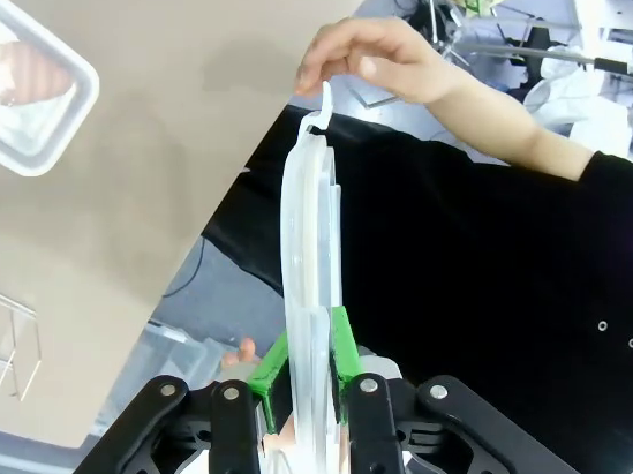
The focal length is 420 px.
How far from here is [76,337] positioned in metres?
0.496

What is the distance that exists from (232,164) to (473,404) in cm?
53.4

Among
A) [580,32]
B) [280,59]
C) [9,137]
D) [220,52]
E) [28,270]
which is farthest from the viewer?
[580,32]

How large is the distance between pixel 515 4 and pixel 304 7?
202.3cm

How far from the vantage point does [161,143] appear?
1.653 ft

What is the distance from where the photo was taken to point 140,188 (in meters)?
0.503

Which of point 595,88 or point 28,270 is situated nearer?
point 28,270

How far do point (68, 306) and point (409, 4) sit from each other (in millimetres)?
2136

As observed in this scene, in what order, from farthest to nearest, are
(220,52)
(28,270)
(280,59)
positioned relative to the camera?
(280,59) > (220,52) > (28,270)

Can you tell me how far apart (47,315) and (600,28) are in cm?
248.5

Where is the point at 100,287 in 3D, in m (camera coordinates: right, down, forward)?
(-0.285, 0.067, 0.504)

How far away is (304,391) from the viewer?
128 millimetres

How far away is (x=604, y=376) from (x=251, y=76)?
1.856 ft

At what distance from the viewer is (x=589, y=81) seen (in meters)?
1.931

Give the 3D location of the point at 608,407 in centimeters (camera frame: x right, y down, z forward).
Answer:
(28.1, 16.3, 31.0)

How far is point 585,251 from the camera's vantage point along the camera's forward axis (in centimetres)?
37.0

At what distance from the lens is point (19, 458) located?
1.269 meters

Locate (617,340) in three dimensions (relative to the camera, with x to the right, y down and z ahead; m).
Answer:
(0.294, 0.100, 0.326)

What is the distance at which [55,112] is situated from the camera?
39.8 centimetres

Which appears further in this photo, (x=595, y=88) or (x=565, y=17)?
(x=595, y=88)

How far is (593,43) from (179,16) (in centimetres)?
206.0

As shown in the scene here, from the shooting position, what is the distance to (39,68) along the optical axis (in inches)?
13.43

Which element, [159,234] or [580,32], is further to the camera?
[580,32]
